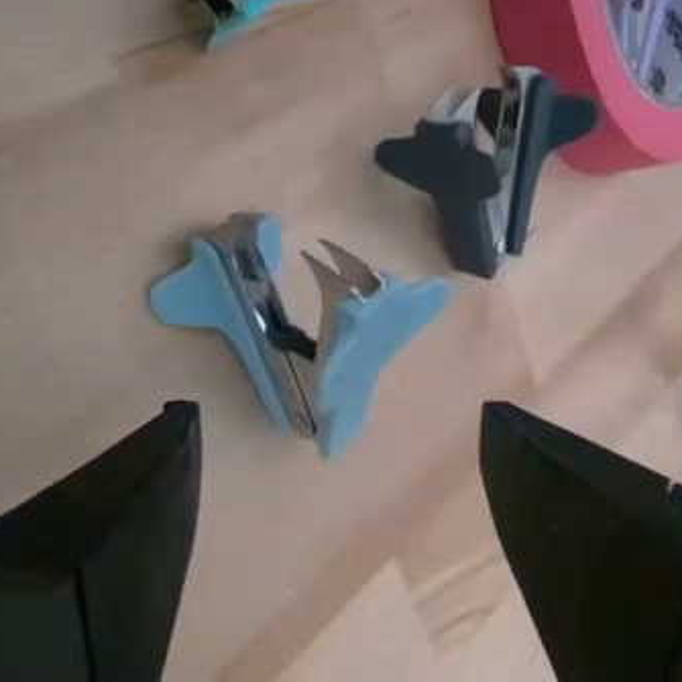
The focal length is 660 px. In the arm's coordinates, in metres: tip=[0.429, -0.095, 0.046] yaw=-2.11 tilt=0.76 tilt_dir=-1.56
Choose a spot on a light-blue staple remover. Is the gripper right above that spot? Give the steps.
Light-blue staple remover: at (298, 330)
Spot straight below the gripper: (201, 412)
Error right in the image: about 0.015 m
Error up in the image: about 0.017 m
Image right, in the arm's axes = (cos(yaw), sin(yaw)) = (cos(-2.11), sin(-2.11)) = (-0.513, -0.858)
Image up, in the arm's axes = (-sin(yaw), cos(yaw)) = (0.858, -0.513)
Move = error right * image right + error up * image up = 0.015 * (-0.513, -0.858) + 0.017 * (0.858, -0.513) = (0.007, -0.022) m
New position = tip + move = (0.429, -0.095) + (0.007, -0.022) = (0.436, -0.117) m
Length of the move = sqrt(0.007^2 + (-0.022)^2) = 0.023 m
Lined up (within 0.02 m)? 0.023 >= 0.02, so no
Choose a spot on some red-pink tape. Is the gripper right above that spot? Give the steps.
Red-pink tape: at (609, 55)
Spot straight below the gripper: (201, 412)
Error right in the image: about 0.119 m
Error up in the image: about 0.099 m
Image right, in the arm's axes = (cos(yaw), sin(yaw)) = (cos(-2.11), sin(-2.11)) = (-0.513, -0.858)
Image up, in the arm's axes = (-sin(yaw), cos(yaw)) = (0.858, -0.513)
Move = error right * image right + error up * image up = 0.119 * (-0.513, -0.858) + 0.099 * (0.858, -0.513) = (0.024, -0.153) m
New position = tip + move = (0.429, -0.095) + (0.024, -0.153) = (0.453, -0.248) m
Length of the move = sqrt(0.024^2 + (-0.153)^2) = 0.155 m
Lined up (within 0.02 m)? 0.155 >= 0.02, so no
